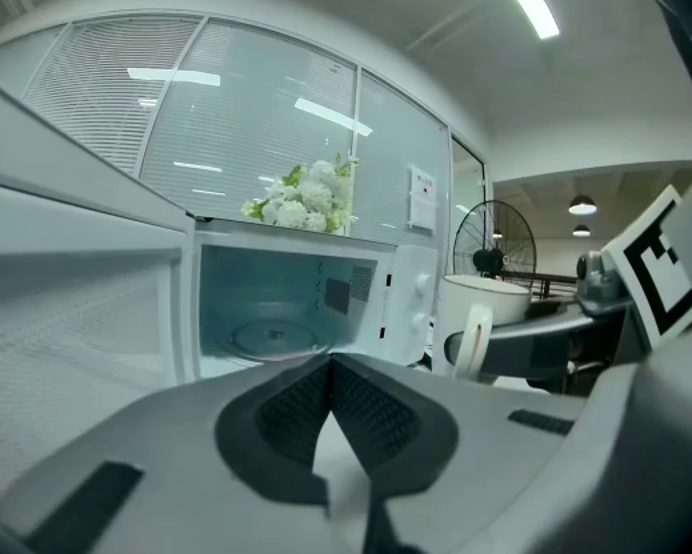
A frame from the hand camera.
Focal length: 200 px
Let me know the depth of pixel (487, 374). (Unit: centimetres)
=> 10.9 cm
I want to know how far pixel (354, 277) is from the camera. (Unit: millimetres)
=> 416 mm
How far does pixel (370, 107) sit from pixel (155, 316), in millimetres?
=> 1568 mm
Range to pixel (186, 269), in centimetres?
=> 16.8 cm
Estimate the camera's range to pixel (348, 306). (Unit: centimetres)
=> 42.7 cm
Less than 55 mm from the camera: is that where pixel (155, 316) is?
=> no
